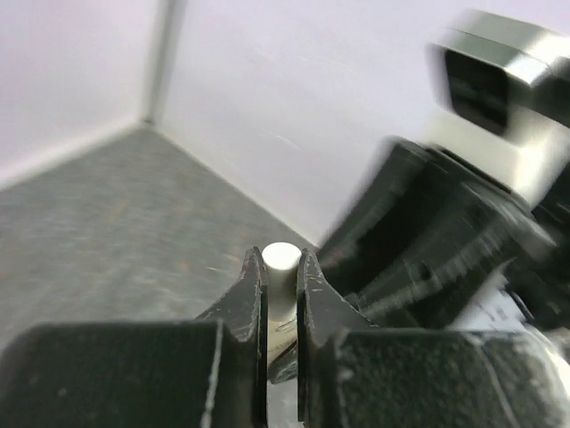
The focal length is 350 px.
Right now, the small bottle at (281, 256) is 1.8 cm from the gripper tips.
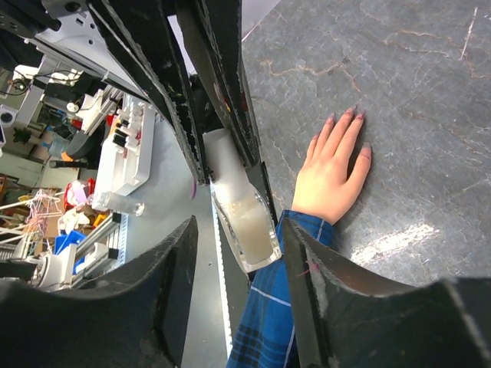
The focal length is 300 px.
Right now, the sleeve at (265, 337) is 24.2 cm from the gripper tips.
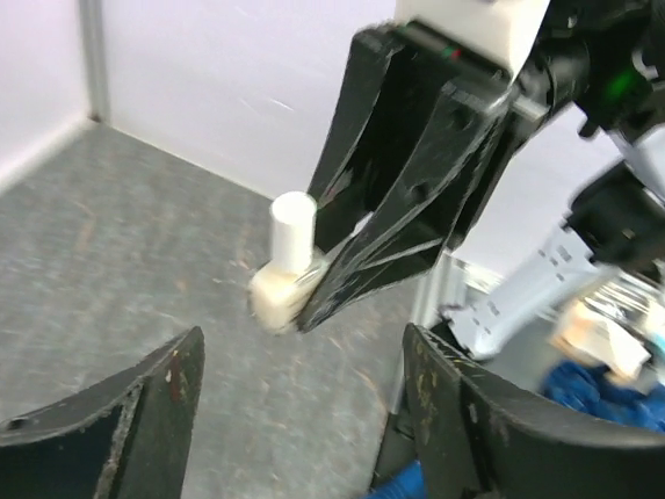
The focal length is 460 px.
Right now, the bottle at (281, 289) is 4.6 cm from the gripper tips.
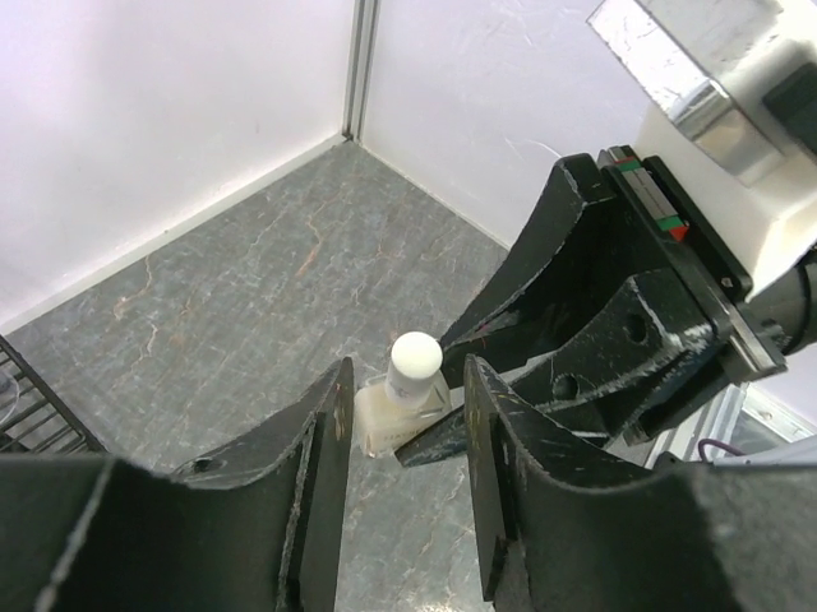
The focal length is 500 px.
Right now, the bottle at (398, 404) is 2.9 cm from the gripper tips.
